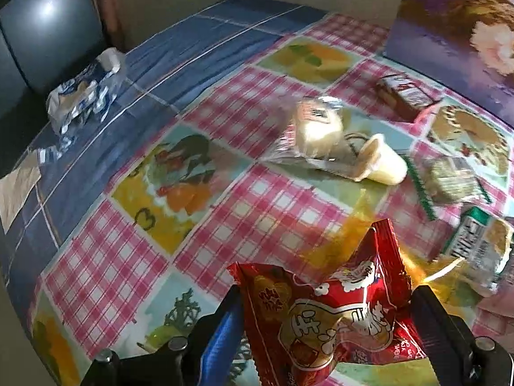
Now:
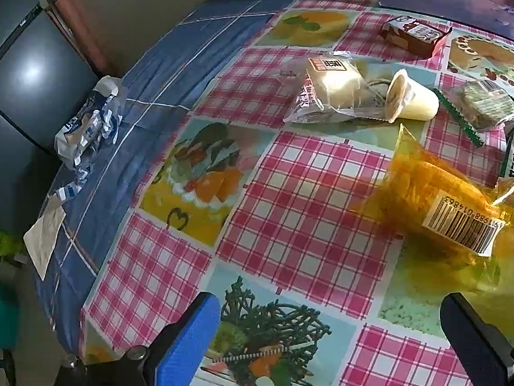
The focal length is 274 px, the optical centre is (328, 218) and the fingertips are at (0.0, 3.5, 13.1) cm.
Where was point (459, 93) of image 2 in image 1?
[428, 166]
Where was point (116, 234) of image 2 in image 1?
[85, 214]
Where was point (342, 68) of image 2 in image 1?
[326, 121]
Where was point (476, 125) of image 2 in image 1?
[435, 199]
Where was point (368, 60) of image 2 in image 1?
[354, 111]
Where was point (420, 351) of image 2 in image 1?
out of view
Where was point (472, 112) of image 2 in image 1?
[434, 187]
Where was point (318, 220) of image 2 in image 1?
[269, 256]
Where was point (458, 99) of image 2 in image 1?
[425, 172]
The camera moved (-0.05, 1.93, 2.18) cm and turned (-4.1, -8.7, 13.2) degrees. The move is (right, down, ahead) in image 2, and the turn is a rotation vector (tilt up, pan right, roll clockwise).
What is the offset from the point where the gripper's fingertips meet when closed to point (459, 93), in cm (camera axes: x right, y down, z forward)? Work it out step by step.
Same point in image 1: (428, 166)
Lens distortion: too large to triangulate
Depth ~ 20.0 cm
Right of the camera ~ 11.4 cm
Down from the camera ~ -10.9 cm
Offset = (right, down, depth) - fingertips = (11.4, -10.9, 20.0) - (0.0, 3.5, 13.1) = (11.4, -14.4, 6.9) cm
Would the fingertips close on that exact spot? no
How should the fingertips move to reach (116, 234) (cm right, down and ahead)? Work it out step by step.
Same point in image 1: (85, 214)
Lens distortion: too large to triangulate
Depth ~ 22.3 cm
Right of the camera ~ -22.3 cm
Down from the camera ~ 1.7 cm
Offset = (right, down, depth) - fingertips = (-22.3, 1.7, 22.3) - (0.0, 3.5, 13.1) = (-22.3, -1.8, 9.2) cm
Would the fingertips close on that exact spot? no
